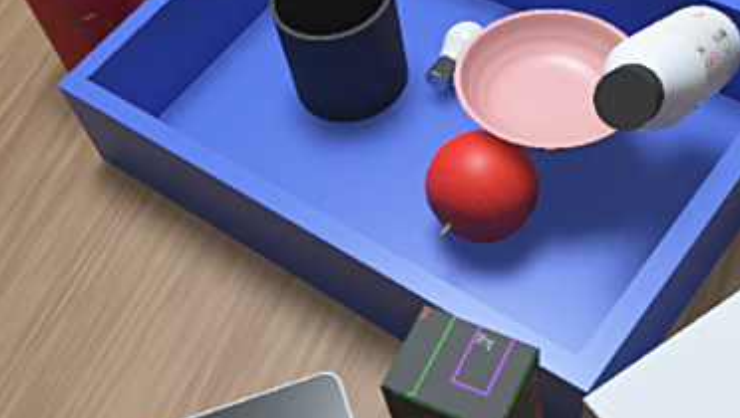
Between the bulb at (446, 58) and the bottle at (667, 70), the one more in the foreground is the bottle.
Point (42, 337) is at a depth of sixty-four centimetres.
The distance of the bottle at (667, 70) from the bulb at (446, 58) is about twenty centimetres.
